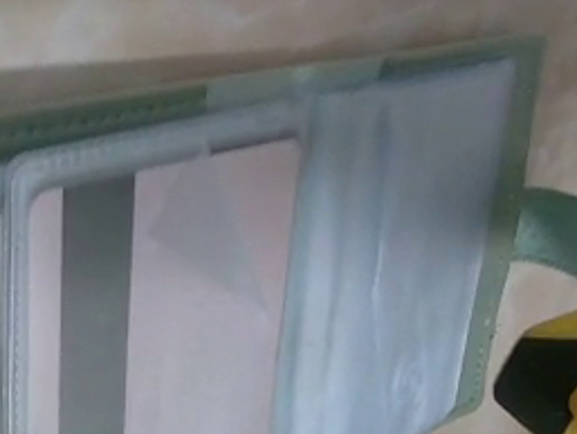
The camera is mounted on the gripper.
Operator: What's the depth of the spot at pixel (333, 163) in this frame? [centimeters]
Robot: 17cm
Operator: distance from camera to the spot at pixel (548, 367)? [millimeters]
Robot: 162mm
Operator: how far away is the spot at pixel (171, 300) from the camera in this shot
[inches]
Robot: 6in
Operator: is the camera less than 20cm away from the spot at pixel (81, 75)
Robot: yes
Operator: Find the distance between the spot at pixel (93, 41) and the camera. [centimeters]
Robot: 13cm
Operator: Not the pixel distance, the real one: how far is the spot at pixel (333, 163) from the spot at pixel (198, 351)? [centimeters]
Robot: 4cm
